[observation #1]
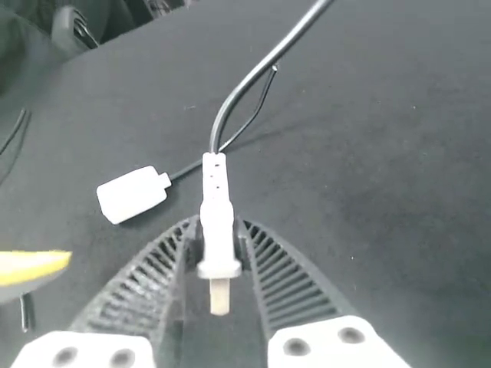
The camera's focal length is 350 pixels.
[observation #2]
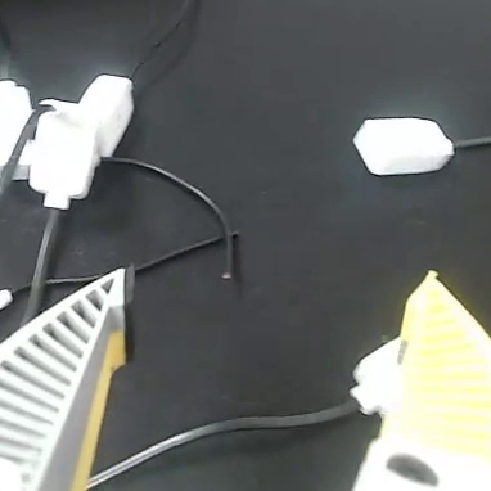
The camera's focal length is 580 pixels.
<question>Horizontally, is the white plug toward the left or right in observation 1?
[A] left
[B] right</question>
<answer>[A] left</answer>
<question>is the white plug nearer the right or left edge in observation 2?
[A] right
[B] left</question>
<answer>[A] right</answer>
